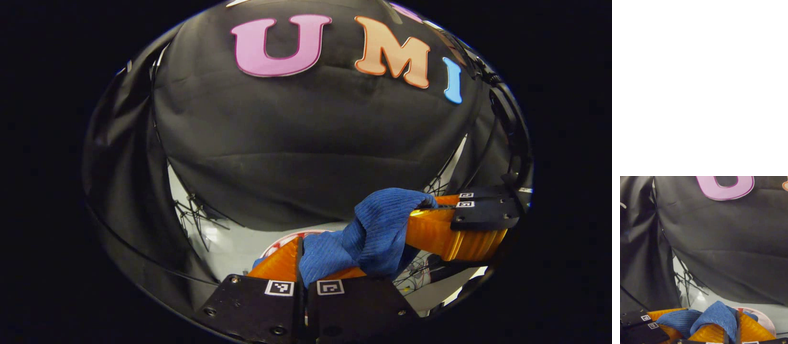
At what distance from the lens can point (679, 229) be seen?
65.5 centimetres

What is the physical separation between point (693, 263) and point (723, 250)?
1.015 ft

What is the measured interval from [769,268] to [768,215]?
0.323 m

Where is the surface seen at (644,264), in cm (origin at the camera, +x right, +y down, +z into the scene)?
(-43.0, 2.7, 69.4)

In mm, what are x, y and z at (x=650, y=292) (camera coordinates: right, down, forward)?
(-443, 271, 750)

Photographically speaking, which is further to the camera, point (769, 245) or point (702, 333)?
point (769, 245)

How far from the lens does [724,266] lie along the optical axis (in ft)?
2.187

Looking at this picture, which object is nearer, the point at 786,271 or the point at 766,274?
the point at 786,271

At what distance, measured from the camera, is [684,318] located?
12.8 cm

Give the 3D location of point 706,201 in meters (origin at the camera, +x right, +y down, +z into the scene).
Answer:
(-0.006, -0.315, 0.445)

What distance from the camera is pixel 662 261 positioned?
2.576ft

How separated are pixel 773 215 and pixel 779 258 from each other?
0.801ft

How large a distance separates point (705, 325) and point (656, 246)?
746mm

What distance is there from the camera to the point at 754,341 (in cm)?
5.6

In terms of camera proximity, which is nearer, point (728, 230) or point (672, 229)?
point (728, 230)

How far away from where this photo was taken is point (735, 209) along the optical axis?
1.299 feet

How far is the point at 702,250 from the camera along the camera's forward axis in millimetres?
665

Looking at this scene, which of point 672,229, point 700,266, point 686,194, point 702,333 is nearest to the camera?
point 702,333

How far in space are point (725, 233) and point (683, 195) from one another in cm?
33.6

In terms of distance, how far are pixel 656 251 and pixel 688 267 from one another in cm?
30.7

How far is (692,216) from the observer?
1.806ft

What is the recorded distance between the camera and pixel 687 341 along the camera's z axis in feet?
0.200

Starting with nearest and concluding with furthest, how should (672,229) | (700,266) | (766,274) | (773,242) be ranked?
1. (773,242)
2. (766,274)
3. (672,229)
4. (700,266)
